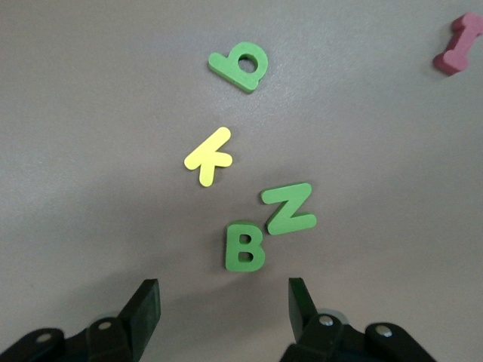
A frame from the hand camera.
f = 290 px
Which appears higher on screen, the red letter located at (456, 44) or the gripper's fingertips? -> The red letter located at (456, 44).
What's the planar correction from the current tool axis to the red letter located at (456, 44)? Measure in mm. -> Right by 139 mm, up by 140 mm.
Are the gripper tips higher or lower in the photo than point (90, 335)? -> Higher.
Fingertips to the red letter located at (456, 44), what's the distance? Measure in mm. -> Roughly 199 mm.
